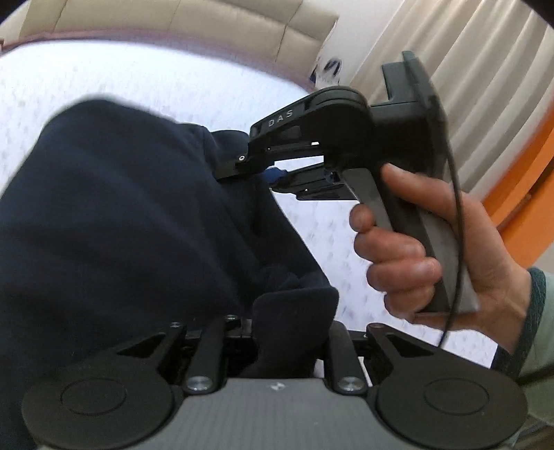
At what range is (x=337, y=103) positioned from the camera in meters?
0.124

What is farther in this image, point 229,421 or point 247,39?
point 247,39

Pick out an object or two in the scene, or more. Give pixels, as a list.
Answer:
- beige padded headboard (193, 21)
- dark navy garment (114, 222)

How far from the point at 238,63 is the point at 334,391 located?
161.8cm

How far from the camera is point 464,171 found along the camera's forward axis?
1057 mm

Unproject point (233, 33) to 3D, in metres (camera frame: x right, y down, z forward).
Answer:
(-0.244, -1.205, 1.091)

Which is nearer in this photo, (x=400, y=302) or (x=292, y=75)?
(x=400, y=302)

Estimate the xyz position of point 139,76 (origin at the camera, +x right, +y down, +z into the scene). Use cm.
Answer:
(-36.7, -45.1, 50.9)

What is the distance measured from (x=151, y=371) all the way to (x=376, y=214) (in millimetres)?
148

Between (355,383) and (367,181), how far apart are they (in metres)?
0.131

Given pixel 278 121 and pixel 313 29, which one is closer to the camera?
pixel 278 121

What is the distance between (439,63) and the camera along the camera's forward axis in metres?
1.027

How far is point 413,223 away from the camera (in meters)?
0.149

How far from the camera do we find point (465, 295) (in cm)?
13.3

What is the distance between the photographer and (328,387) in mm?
60

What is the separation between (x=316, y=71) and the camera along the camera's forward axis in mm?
1711

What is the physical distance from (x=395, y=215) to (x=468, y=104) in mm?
1459

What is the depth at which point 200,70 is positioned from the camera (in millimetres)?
780
